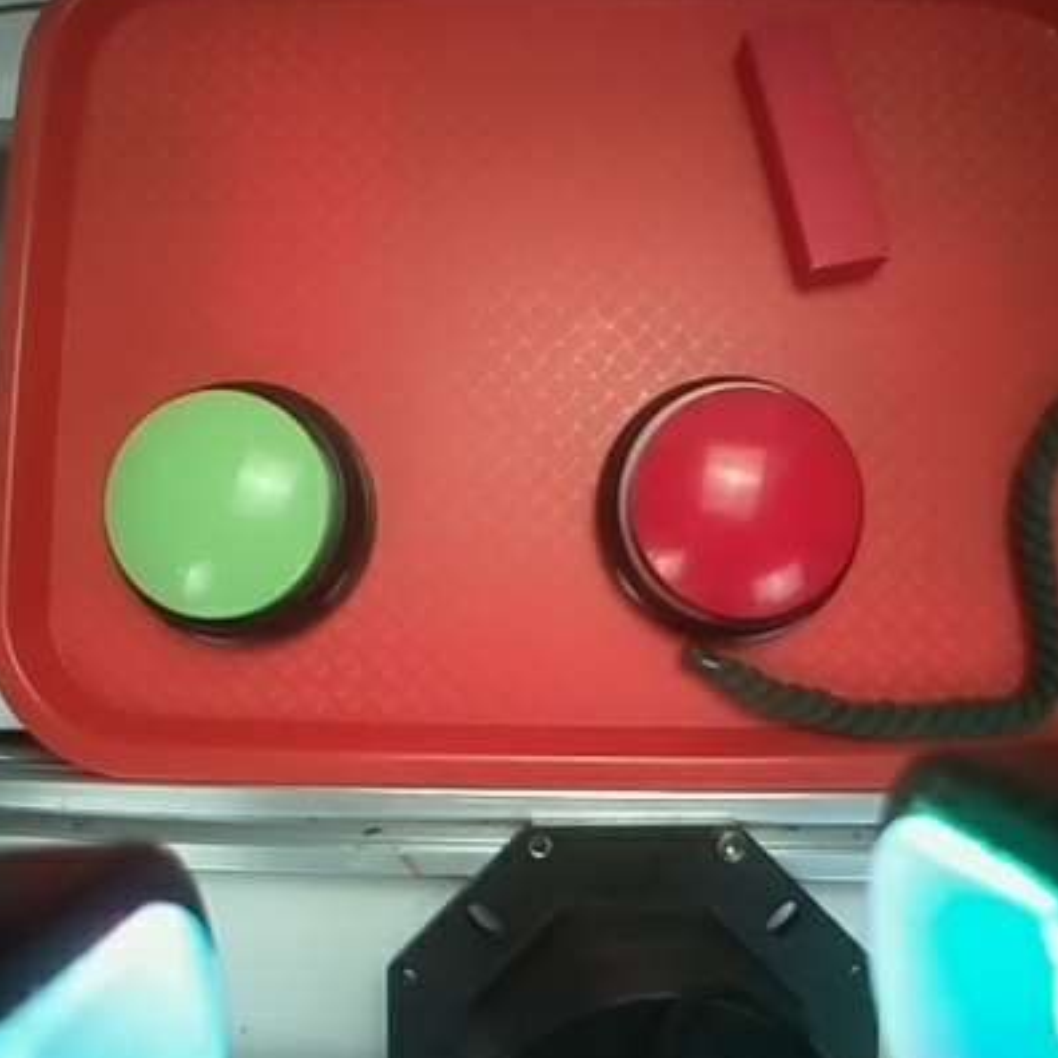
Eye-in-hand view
At which pixel can you see the green button, and how far away, in cm? If it isn't there, say 'none'.
(223, 508), 25.5 cm
Where in the image do you see the red tray, and how far from the camera (in cm)? If it isn't there, say 'none'.
(463, 137), 29.5 cm
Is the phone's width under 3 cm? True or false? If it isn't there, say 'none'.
none
Any red button in view? True or false?
True.
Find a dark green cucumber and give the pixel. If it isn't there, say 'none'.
none
